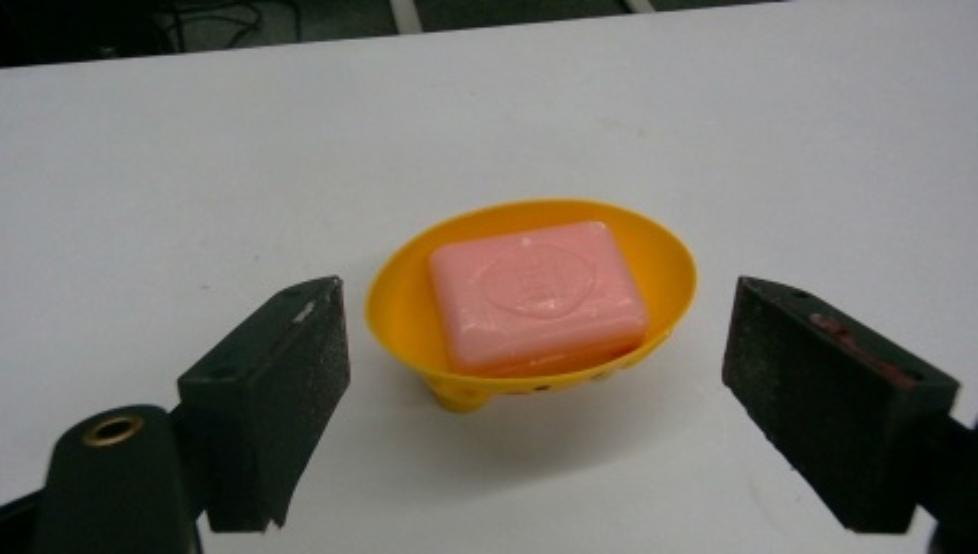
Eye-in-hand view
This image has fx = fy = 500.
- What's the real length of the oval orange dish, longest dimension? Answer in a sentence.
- The longest side of the oval orange dish is approximately 5.0 inches.
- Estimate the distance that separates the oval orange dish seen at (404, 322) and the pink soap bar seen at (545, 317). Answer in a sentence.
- A straight line from the oval orange dish seen at (404, 322) to the pink soap bar seen at (545, 317) would be 2.1 inches long.
